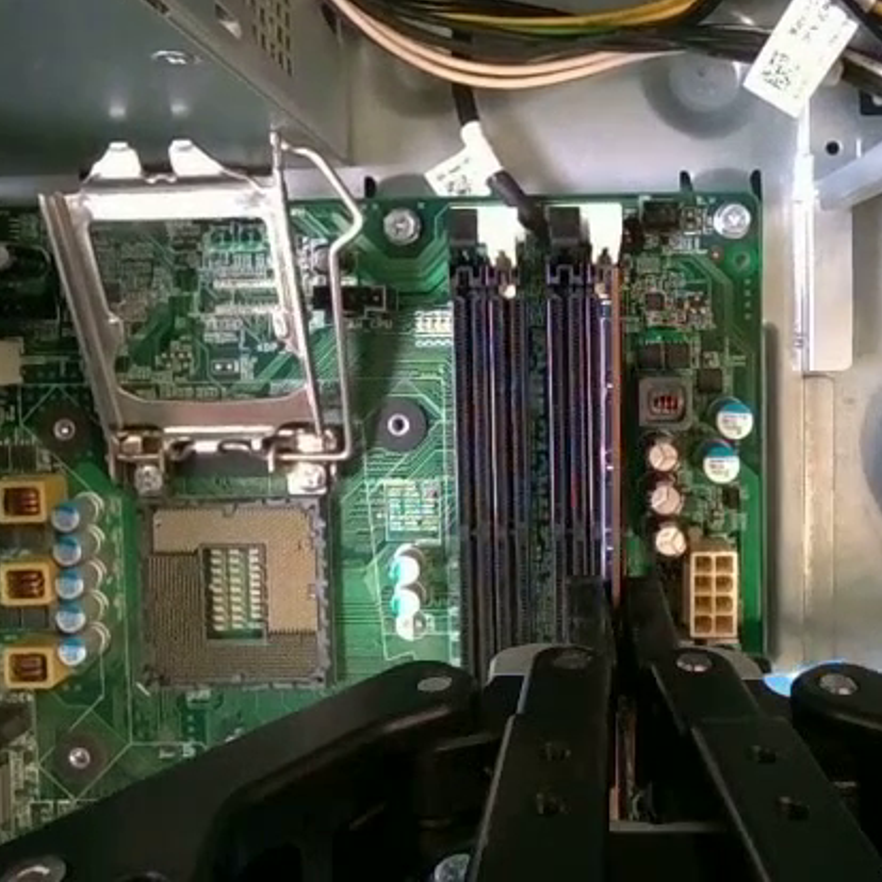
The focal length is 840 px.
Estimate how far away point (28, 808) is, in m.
0.190
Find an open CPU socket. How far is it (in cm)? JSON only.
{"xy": [237, 595], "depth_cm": 18.6}
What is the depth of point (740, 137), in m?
0.193
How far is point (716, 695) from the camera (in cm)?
10.8
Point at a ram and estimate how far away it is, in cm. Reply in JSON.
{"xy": [608, 454], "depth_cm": 17.1}
